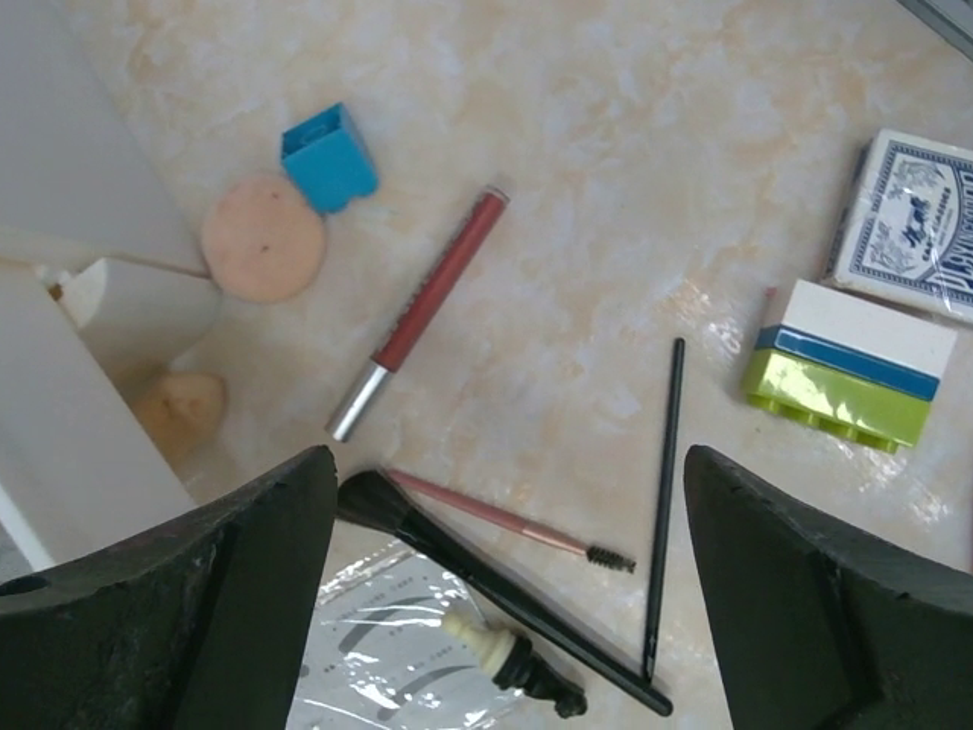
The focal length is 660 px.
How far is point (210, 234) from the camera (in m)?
0.301
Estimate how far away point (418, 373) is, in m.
0.303
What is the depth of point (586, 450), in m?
0.296
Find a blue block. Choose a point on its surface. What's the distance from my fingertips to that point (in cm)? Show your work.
Where the fingertips would meet: at (510, 460), depth ~ 14.9 cm
Blue block: at (327, 163), depth ~ 28.2 cm
Forward = object depth - fingertip depth = 28.2 - 14.9 = 13.3 cm
Right of the fingertips ~ -8.2 cm
Down from the fingertips ~ -10.9 cm
Straight-line distance = sqrt(forward**2 + right**2 + down**2) = sqrt(13.3**2 + (-8.2)**2 + (-10.9)**2) = 19.1 cm
